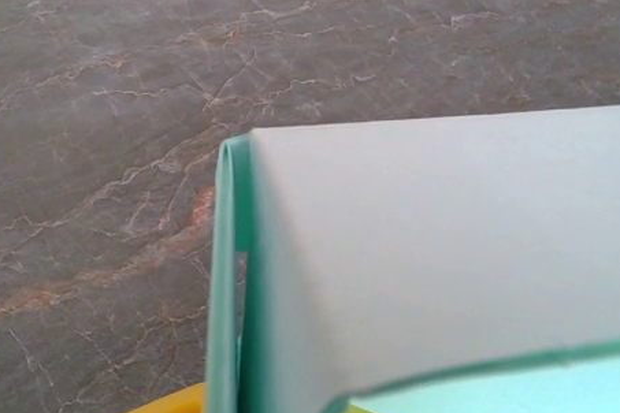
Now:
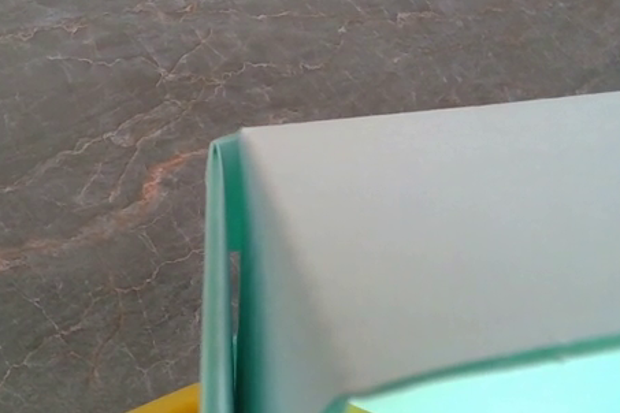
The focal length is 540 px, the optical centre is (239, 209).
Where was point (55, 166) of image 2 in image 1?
[103, 197]
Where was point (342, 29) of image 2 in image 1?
[393, 38]
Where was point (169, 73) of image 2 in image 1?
[214, 97]
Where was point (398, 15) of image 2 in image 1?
[452, 19]
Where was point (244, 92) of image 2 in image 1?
[293, 109]
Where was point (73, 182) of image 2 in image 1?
[122, 212]
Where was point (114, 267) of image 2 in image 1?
[166, 296]
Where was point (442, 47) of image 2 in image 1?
[504, 45]
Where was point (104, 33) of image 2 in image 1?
[148, 65]
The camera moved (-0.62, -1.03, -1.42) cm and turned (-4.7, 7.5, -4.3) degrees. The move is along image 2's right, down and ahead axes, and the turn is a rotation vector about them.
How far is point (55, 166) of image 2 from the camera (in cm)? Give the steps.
Same point in image 1: (103, 197)
Lens distortion: small
With the camera's turn undone = (103, 197) rotated by (4.7, -7.5, 4.3) degrees = (27, 138)
Disparity in x = 27 − 55 = -28 px
Pixels from centre = 27 − 239 = -212 px
Depth = (focal length × move right − pixels from centre × move ahead) / disparity = (540 × (-0.62) − (-212) × (-1.42)) / (-28) = (-334.8 − 301.04) / (-28) = -635.84 / (-28) = 22.7 cm
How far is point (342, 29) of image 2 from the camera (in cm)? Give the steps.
Same point in image 1: (393, 38)
Lens distortion: small
With the camera's turn undone = (393, 38) rotated by (4.7, -7.5, 4.3) degrees = (336, 3)
Disparity in y = 3 − 29 = -26 px
Pixels from centre = 3 − 209 = -206 px
Depth = (focal length × move down − pixels from centre × move ahead) / disparity = (540 × (-1.03) − (-206) × (-1.42)) / (-26) = (-556.2 − 292.52) / (-26) = -848.72 / (-26) = 32.6 cm
